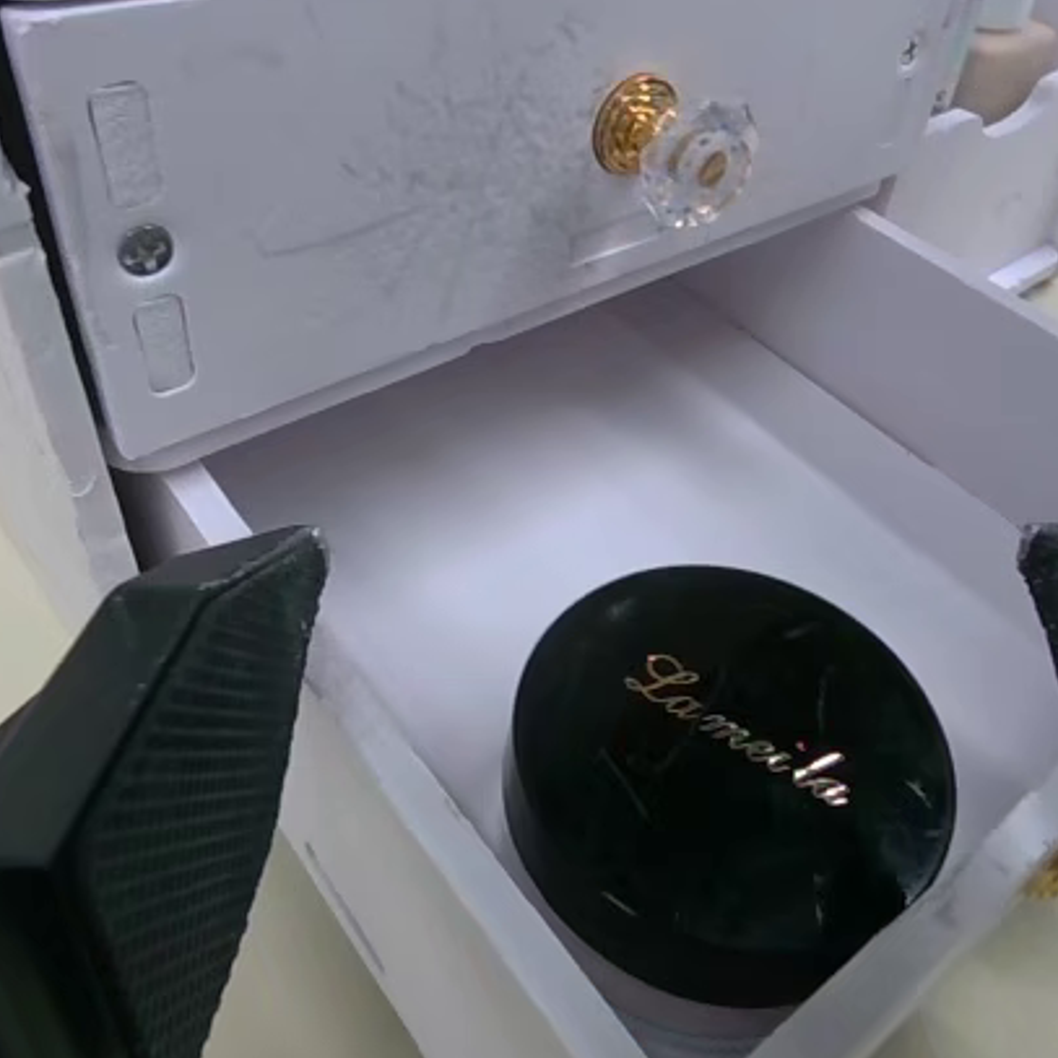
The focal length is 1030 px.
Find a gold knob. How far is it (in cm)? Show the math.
Location: (640, 105)
Edges: (601, 164), (659, 77)
Span in pixels = sqrt((659 - 601)^2 + (164 - 77)^2) = 105 px
Actual span: about 1.4 cm
Depth = focal length * actual span / span in pixels = 1030 * 1.4 / 105 = 13.7 cm
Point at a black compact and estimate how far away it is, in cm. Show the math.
Location: (731, 773)
Edges: (558, 618), (875, 934)
Span in pixels = sqrt((875 - 558)^2 + (934 - 618)^2) = 448 px
Actual span: about 4.1 cm
Depth = focal length * actual span / span in pixels = 1030 * 4.1 / 448 = 9.4 cm
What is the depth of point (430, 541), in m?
0.185
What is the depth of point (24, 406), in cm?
12.2
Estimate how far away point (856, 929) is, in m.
0.085
